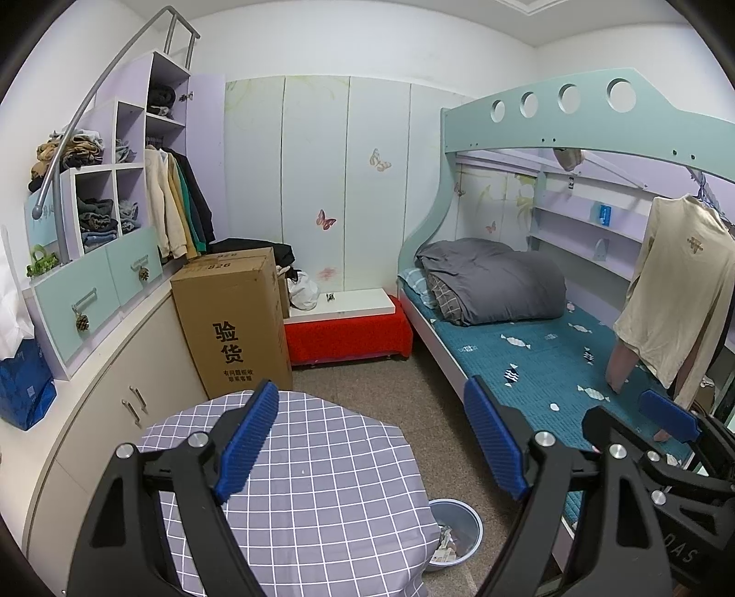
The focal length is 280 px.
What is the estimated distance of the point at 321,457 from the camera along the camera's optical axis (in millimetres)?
461

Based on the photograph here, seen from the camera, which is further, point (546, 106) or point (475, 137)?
point (475, 137)

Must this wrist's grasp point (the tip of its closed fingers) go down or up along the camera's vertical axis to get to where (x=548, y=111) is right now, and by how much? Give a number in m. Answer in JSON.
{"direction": "up", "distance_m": 0.767}

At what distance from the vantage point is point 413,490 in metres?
0.40

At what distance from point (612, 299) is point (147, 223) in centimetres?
263.1

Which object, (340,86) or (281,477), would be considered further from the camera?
(340,86)

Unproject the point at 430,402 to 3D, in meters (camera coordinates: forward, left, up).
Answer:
(1.512, -0.341, -0.543)

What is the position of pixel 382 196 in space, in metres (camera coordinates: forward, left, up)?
(1.716, -0.081, 0.709)

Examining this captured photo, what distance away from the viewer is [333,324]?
1.62m

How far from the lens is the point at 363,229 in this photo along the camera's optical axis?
5.878 ft

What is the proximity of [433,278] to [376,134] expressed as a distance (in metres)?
0.97

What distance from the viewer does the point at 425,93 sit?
144.4cm

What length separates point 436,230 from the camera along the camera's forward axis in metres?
1.86

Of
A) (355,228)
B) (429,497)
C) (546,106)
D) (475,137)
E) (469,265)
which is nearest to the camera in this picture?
(546,106)

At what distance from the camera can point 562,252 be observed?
175.8 centimetres

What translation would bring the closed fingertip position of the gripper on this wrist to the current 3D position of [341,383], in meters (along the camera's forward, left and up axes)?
(1.534, 0.174, -0.430)

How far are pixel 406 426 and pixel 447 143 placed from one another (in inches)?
67.07

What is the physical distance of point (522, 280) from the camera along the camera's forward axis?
1.41 m

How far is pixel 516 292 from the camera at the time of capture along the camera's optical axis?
4.559ft

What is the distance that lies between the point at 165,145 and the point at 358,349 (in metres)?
1.79

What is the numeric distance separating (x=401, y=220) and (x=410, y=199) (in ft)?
0.50

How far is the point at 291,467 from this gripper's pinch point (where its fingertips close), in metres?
0.42

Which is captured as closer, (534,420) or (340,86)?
(534,420)

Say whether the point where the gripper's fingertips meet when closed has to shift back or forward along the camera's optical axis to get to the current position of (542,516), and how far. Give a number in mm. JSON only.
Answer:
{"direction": "back", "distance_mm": 89}

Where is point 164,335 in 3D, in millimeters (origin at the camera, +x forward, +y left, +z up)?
(936, 845, -117)

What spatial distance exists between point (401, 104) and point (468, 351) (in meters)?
1.54

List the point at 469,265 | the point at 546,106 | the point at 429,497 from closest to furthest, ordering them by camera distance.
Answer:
the point at 546,106
the point at 429,497
the point at 469,265
